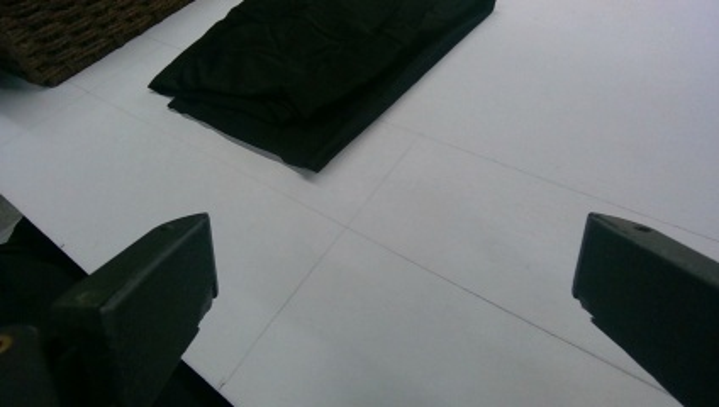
For the log: distance between pixel (224,38) and the cloth at (324,70)? [centimeters] Digits only. 13.1
For the log: distance between pixel (111,55) and pixel (194,126)? [centimeters] Digits only. 17.8
For the log: distance between pixel (429,90) and pixel (90,89)? [centimeters] Digits only. 31.9
